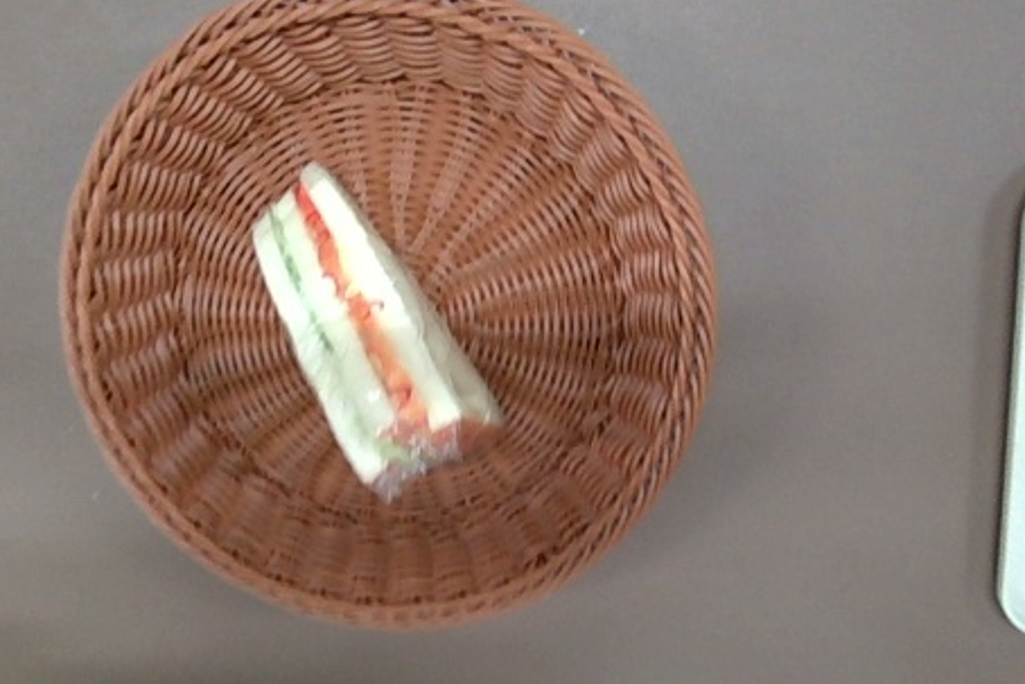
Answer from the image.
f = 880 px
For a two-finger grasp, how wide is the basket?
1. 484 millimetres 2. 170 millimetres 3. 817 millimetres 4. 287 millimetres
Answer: 4. 287 millimetres
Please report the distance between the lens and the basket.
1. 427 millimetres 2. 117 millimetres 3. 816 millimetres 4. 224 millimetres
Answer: 1. 427 millimetres
